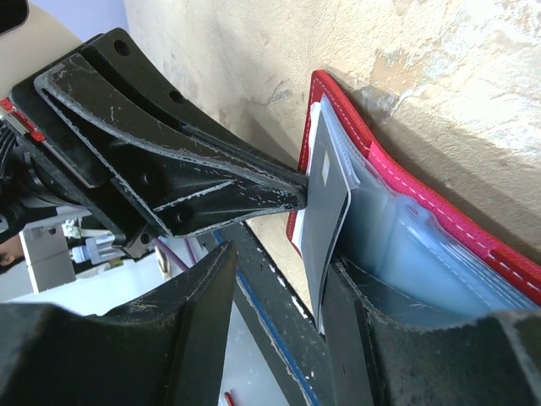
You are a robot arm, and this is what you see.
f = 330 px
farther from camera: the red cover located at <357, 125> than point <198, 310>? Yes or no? yes
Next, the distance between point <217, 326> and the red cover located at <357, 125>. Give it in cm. Somewhere around 8.4 cm.
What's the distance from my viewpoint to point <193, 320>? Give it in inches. The camera is 3.1 in from point <193, 320>.
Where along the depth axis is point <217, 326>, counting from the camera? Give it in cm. 10.7 cm.
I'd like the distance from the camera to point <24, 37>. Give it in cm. Point <24, 37> sits about 14.3 cm away.
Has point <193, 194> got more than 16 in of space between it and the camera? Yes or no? no
